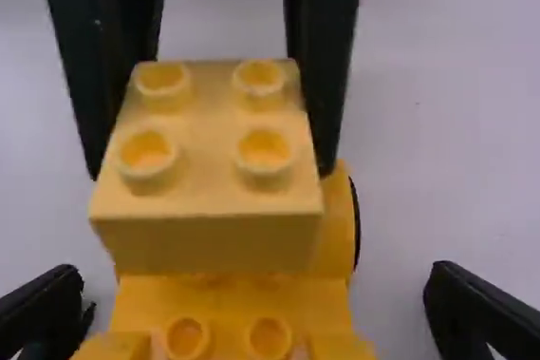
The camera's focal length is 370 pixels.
To point straight at the brick at (210, 191), the robot's hand shifts in its camera picture up.
The off-center distance of the brick at (210, 191) from the gripper centerline is 0.7 cm left.
